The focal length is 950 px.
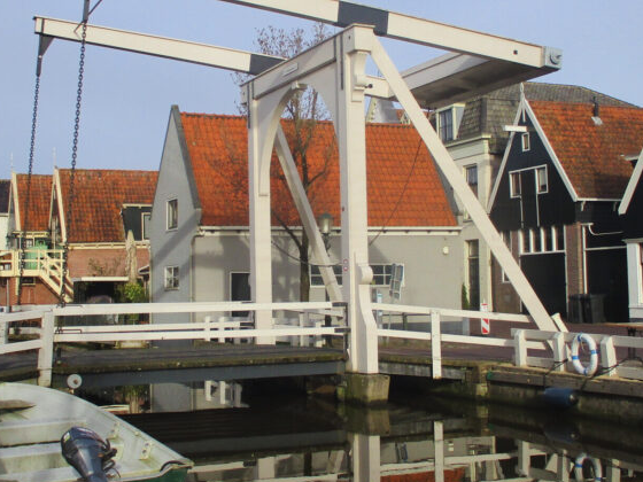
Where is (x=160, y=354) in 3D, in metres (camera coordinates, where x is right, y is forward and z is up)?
(-2.51, 14.74, -1.76)

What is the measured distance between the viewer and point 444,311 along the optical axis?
15.4 meters

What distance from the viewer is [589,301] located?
3250cm

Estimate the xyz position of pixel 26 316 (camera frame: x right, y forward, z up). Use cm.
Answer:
(-395, 1264, -101)

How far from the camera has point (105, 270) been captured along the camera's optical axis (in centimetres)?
3762

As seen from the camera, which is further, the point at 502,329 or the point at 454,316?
the point at 502,329

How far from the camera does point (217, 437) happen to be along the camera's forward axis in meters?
12.8

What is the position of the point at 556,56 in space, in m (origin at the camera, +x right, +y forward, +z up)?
(4.09, 16.59, 3.21)

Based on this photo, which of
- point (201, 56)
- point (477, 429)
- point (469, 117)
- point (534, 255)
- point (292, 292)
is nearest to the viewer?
point (477, 429)

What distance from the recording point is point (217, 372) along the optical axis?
14.2 metres

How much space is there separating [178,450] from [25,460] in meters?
3.19

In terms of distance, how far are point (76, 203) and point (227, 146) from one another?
50.9 ft

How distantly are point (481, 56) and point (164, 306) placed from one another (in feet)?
22.3

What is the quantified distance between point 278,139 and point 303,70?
250cm

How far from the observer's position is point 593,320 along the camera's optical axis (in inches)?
1274

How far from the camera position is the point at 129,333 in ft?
45.7

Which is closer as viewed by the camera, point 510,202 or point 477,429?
point 477,429

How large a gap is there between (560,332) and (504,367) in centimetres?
103

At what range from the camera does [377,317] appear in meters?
18.3

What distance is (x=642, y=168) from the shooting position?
30.8 meters

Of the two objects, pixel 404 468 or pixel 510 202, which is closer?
pixel 404 468

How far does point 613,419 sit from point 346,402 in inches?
170

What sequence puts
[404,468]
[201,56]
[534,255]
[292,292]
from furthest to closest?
[534,255]
[292,292]
[201,56]
[404,468]
